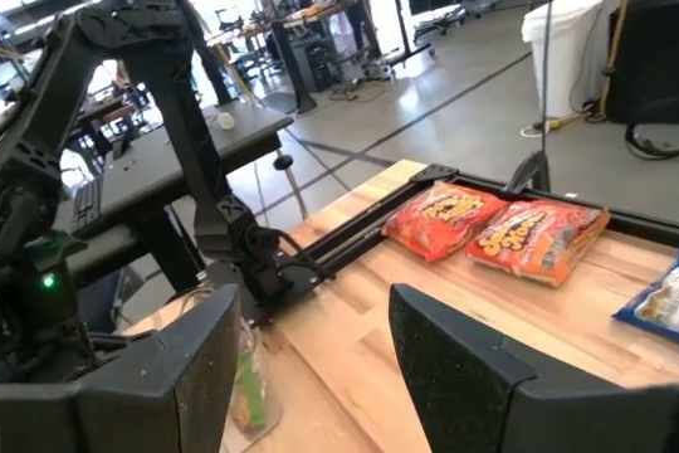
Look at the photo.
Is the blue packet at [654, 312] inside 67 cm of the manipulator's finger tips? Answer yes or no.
Yes.
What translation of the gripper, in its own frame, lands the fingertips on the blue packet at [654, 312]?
Right 33.0 cm / down 14.5 cm / forward 22.4 cm.
